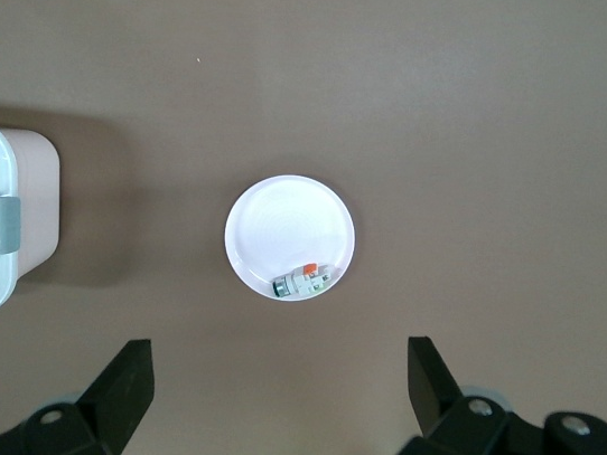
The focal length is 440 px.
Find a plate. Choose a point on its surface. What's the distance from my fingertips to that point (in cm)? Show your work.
Where the fingertips would meet: pixel (281, 346), depth ≈ 16.4 cm
Plate: pixel (288, 223), depth ≈ 62.4 cm
Forward = object depth - fingertip depth = 62.4 - 16.4 = 46.0 cm
Right of the fingertips ≈ -2.0 cm
Down from the fingertips ≈ -1.0 cm
Distance = sqrt(forward^2 + right^2 + down^2) = sqrt(46.0^2 + (-2.0)^2 + (-1.0)^2) = 46.1 cm
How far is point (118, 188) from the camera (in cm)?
62.7
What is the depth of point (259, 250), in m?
0.630
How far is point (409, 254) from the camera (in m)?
0.630
